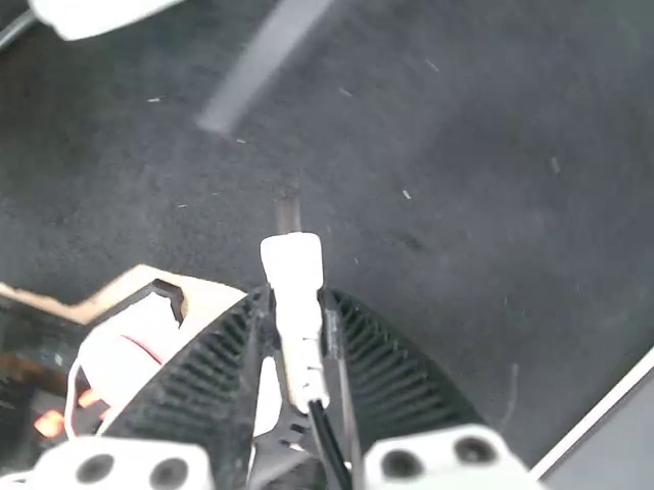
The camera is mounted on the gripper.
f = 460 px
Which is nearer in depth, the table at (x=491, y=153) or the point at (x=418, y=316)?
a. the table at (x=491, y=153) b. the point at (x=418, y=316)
a
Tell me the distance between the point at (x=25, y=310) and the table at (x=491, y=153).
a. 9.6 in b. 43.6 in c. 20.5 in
a
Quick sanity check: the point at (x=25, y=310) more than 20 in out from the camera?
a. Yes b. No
b
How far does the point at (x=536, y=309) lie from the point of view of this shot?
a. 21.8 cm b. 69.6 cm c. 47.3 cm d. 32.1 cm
a
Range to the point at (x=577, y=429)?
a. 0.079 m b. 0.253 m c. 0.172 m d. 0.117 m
b
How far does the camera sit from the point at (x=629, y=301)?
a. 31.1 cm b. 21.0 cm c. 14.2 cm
b
